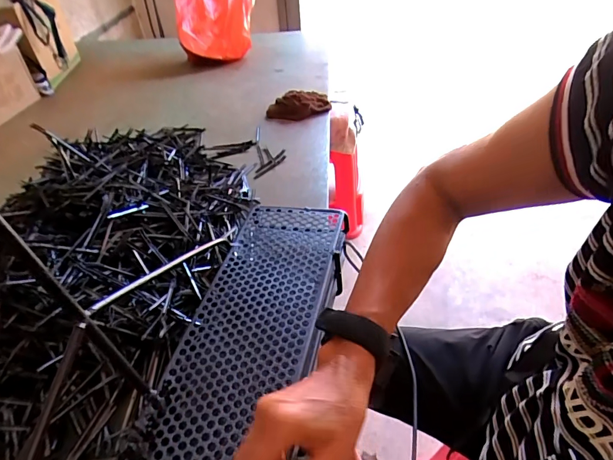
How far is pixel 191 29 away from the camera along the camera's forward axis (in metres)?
1.100

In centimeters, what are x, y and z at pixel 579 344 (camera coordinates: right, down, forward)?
(19.1, 8.0, 27.9)

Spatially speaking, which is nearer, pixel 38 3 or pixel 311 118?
pixel 311 118

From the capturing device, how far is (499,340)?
52.3cm

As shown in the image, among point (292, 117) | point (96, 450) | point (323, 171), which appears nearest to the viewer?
point (96, 450)

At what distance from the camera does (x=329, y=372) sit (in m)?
0.309

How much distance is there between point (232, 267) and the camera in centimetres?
51.5

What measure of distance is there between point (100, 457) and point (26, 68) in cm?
103.1

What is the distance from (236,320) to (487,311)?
97.4 centimetres

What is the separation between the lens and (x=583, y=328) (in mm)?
267

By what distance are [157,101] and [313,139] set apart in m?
0.416

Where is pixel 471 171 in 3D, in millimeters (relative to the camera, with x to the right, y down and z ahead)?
(140, -50, 337)

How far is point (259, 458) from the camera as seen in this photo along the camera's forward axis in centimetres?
26.2

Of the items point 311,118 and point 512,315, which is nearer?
point 311,118

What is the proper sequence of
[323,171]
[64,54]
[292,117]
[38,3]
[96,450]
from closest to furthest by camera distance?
1. [96,450]
2. [323,171]
3. [292,117]
4. [38,3]
5. [64,54]

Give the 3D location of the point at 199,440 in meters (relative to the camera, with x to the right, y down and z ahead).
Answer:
(-0.097, 0.191, 0.361)

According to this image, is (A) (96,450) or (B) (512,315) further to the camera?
(B) (512,315)

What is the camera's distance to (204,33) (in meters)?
1.119

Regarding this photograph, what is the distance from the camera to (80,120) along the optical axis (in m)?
1.041

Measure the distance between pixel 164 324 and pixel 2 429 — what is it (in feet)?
0.627

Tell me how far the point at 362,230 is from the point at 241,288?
1004 mm

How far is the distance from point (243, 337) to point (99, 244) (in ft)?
0.880

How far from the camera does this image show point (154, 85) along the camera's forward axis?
1001 millimetres
